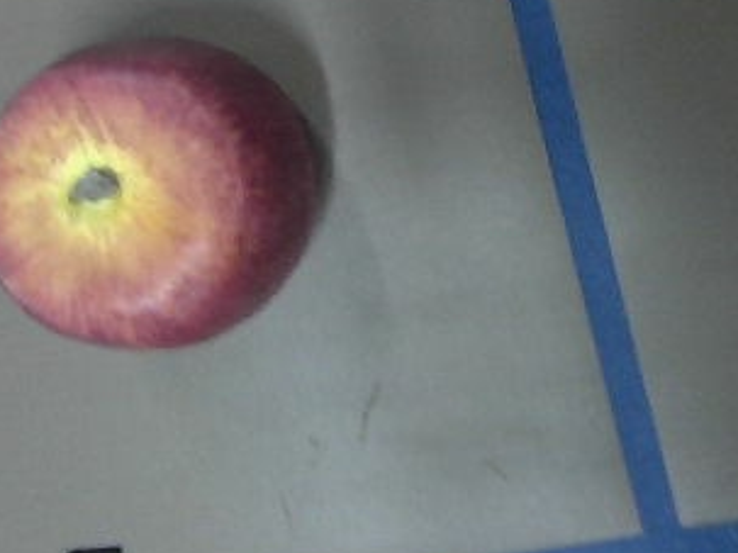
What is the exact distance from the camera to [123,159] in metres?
0.257

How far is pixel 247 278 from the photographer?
26.8 cm

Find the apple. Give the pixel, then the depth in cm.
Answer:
(149,193), 25.8 cm

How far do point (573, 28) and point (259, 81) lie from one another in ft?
0.265

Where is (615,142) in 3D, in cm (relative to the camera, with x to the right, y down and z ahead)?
(6.3, -3.5, 29.1)

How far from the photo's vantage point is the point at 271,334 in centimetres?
32.4

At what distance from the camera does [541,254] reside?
0.303 meters

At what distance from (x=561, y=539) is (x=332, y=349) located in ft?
0.271

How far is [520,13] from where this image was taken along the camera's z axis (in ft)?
0.937

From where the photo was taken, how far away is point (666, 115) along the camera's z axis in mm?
287

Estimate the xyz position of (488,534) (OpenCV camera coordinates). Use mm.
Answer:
(34, 72, 328)

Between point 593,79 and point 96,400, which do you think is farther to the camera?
point 96,400

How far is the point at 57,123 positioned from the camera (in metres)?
0.261

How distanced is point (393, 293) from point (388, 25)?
0.073m

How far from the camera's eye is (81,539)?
350mm

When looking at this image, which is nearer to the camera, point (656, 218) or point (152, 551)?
point (656, 218)

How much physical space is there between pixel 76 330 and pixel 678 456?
0.161m
